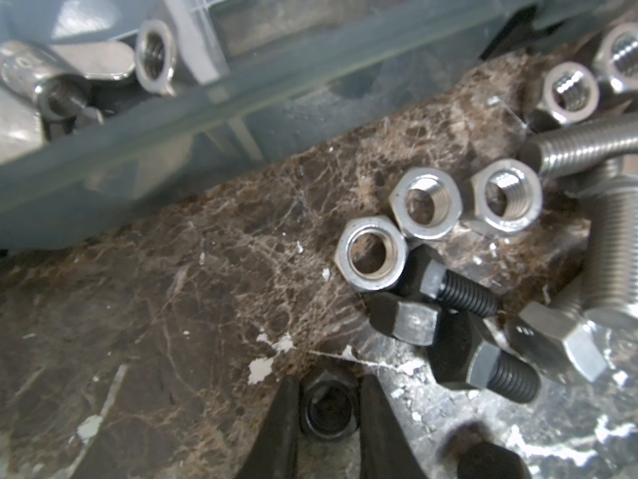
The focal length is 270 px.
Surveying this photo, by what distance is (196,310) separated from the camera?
0.102m

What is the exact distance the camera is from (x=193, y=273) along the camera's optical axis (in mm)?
103

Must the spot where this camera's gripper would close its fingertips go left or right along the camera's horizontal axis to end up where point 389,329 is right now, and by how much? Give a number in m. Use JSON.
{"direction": "right", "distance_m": 0.019}

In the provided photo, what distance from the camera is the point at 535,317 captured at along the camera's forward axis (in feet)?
0.275

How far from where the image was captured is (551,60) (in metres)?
0.104

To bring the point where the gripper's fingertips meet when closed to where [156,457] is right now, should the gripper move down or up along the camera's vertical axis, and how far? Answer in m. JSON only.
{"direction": "down", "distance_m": 0.023}

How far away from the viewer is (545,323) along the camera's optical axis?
3.20 inches

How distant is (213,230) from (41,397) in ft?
0.271

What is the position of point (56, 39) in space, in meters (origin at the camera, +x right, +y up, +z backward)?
(-0.089, 0.064, -0.095)

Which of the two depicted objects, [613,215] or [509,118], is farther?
[509,118]

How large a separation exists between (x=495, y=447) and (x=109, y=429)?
138 millimetres

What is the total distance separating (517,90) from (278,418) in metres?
0.139

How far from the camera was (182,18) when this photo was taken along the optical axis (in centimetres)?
8.6

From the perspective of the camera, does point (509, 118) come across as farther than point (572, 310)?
Yes

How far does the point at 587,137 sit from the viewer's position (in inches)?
3.44

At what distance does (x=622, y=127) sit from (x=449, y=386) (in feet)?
0.327

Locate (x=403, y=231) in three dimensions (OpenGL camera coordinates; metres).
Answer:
(0.029, 0.003, -0.091)

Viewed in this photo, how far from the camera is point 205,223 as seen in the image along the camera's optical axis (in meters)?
0.103

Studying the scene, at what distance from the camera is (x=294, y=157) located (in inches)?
4.11

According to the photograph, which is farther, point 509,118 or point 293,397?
point 509,118

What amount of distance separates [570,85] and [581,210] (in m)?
0.044

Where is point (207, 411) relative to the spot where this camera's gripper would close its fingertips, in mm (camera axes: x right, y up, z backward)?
(-43, -8, -6)

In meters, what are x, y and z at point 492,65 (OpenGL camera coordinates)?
(0.070, 0.065, -0.105)

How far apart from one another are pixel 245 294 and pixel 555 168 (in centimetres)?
11.8

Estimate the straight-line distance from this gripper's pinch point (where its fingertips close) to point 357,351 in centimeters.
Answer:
1.7
